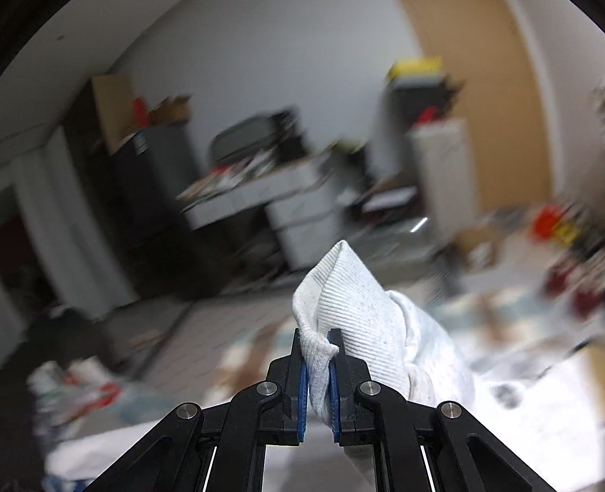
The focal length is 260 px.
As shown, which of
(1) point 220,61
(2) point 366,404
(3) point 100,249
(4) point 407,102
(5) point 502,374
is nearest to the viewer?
(2) point 366,404

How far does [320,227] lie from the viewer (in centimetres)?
152.1

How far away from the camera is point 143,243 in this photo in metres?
2.01

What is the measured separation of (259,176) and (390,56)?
122.6cm

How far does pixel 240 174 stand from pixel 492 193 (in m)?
1.77

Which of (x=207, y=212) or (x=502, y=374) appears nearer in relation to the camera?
(x=502, y=374)

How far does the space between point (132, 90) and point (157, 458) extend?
113.75 inches

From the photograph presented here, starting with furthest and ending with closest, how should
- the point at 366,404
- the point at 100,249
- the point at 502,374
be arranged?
the point at 100,249, the point at 502,374, the point at 366,404

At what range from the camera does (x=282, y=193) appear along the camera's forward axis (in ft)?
4.88

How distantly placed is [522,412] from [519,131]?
1.96m

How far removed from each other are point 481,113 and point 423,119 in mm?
640

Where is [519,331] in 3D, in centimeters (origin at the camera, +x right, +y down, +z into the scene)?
(40.4, 15.0, 34.5)

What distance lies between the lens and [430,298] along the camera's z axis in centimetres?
110.1

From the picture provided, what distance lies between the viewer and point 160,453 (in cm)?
4.8

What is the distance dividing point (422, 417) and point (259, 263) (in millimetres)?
1761

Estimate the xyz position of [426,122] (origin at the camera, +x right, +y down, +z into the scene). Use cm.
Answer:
(65.3, -68.5, 119.5)

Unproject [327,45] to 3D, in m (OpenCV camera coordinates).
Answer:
(0.144, -1.426, 1.444)

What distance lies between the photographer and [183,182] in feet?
6.02

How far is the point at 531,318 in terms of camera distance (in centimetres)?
35.1

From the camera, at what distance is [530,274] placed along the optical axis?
918mm

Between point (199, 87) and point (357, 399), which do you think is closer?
point (357, 399)

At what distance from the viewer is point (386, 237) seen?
3.885 feet

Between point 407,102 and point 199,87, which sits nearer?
point 407,102
